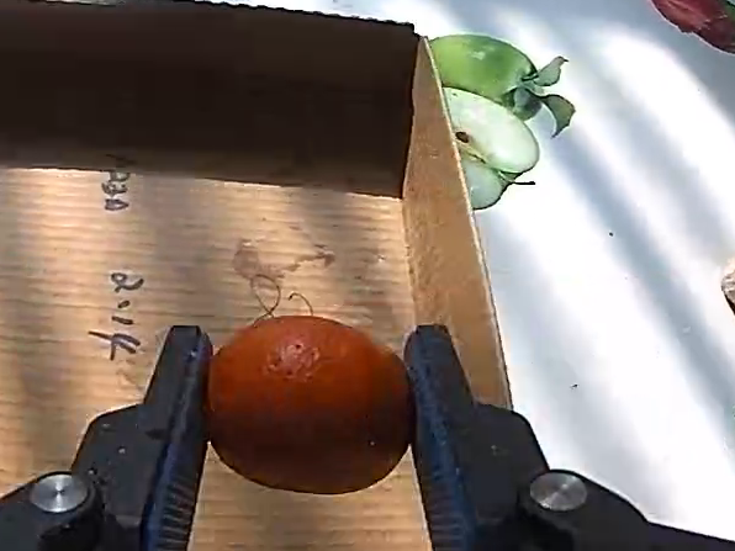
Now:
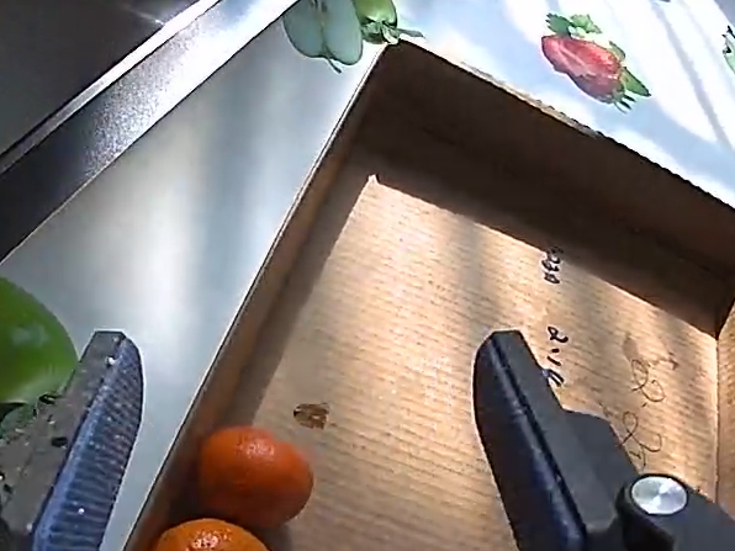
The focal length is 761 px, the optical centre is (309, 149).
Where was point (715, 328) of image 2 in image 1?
[395, 182]
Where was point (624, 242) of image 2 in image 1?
[230, 113]
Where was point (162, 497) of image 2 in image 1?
out of view
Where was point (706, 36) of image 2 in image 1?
out of view
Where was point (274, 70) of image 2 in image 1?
out of view
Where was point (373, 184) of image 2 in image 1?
out of view
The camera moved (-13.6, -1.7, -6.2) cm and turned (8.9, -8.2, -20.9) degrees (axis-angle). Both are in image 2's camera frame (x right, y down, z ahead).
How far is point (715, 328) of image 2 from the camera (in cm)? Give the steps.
Same point in image 1: (395, 182)
Lens distortion: too large to triangulate
Estimated depth ≈ 30.8 cm
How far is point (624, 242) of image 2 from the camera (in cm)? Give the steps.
Same point in image 1: (230, 113)
Lens distortion: too large to triangulate
Estimated depth ≈ 32.6 cm
